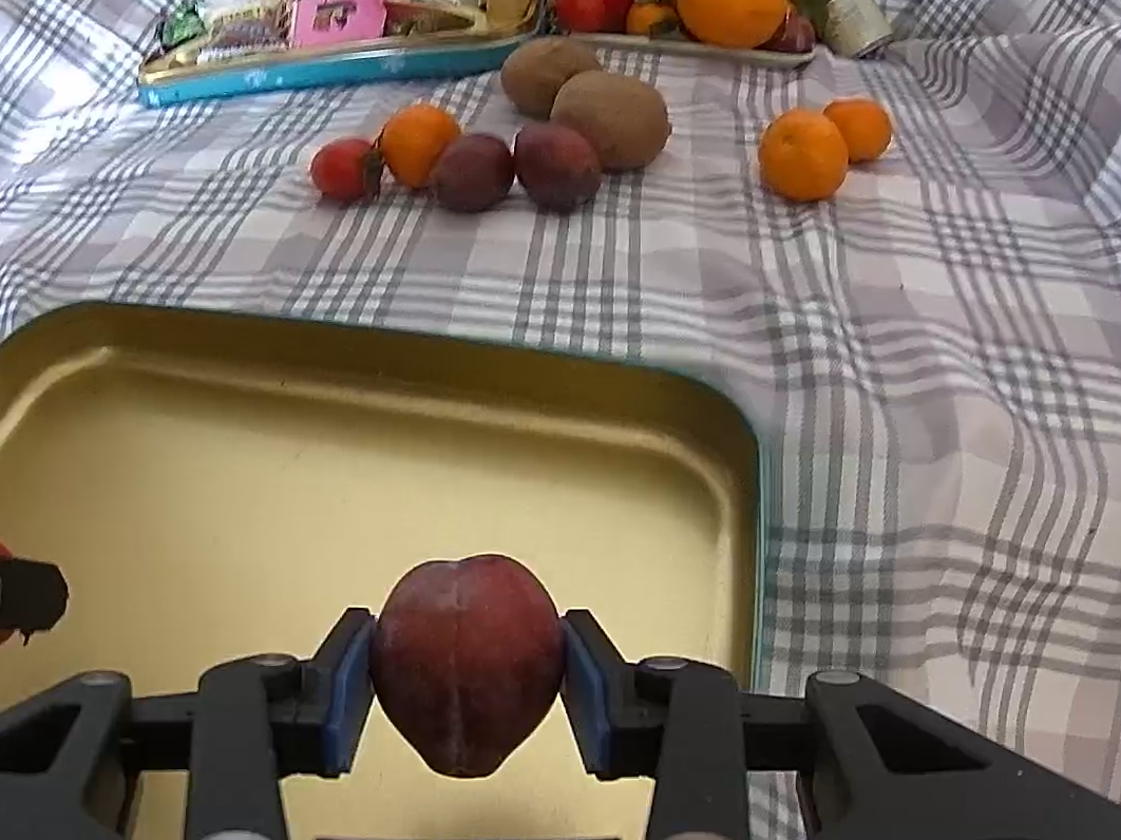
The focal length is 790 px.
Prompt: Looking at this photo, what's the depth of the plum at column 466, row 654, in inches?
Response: approximately 4.7 inches

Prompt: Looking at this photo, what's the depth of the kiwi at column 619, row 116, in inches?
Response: approximately 13.8 inches

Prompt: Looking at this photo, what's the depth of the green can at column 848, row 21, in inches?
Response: approximately 19.2 inches

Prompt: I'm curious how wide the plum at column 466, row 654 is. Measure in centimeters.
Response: approximately 3.4 centimeters

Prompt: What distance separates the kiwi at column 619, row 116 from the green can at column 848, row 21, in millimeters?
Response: approximately 299 millimeters

